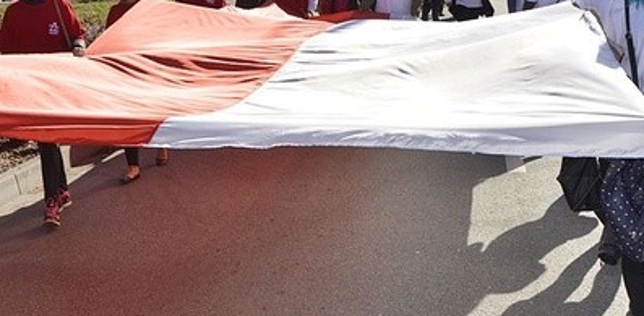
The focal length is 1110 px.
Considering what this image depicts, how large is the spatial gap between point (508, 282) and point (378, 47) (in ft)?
5.64

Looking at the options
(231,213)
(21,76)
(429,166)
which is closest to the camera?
(21,76)

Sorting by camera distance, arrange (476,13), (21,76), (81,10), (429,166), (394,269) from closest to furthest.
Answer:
(21,76) → (394,269) → (429,166) → (476,13) → (81,10)

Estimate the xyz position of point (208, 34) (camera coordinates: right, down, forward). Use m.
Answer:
(-0.85, -0.92, 8.31)

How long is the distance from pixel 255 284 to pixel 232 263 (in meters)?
0.48

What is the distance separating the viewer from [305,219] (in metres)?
7.92

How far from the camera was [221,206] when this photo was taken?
8379 mm

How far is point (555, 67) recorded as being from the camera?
16.2 feet

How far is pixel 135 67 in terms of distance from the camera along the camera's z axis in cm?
647

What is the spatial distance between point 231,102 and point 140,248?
2246mm

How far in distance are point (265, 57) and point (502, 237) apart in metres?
1.94

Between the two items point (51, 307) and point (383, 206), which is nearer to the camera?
point (51, 307)

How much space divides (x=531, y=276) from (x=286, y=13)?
5489mm

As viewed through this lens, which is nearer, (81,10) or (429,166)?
(429,166)

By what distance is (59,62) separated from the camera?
20.6ft

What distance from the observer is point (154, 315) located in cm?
592

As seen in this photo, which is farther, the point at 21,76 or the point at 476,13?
the point at 476,13

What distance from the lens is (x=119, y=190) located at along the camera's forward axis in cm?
907

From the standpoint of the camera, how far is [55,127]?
16.0ft

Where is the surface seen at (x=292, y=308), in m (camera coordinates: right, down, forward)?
(-0.16, 0.81, 5.95)

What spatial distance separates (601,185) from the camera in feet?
14.2

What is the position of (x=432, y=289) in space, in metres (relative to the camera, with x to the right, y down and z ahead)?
(0.61, 0.73, 6.21)

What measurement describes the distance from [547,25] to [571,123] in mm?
2538
